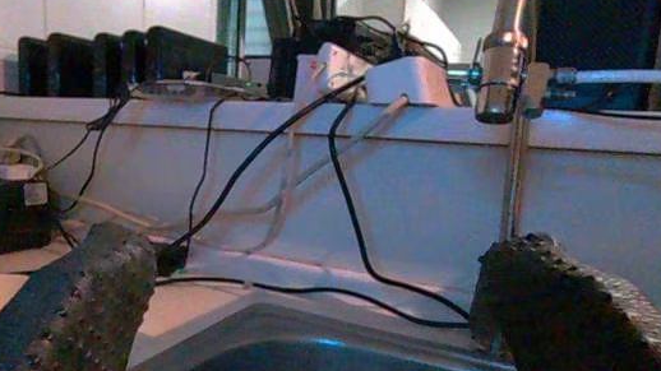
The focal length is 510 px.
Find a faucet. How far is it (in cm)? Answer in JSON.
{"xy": [508, 45], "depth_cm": 29.0}
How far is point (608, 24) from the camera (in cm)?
53.2
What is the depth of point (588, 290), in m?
0.07
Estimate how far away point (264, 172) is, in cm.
62.0
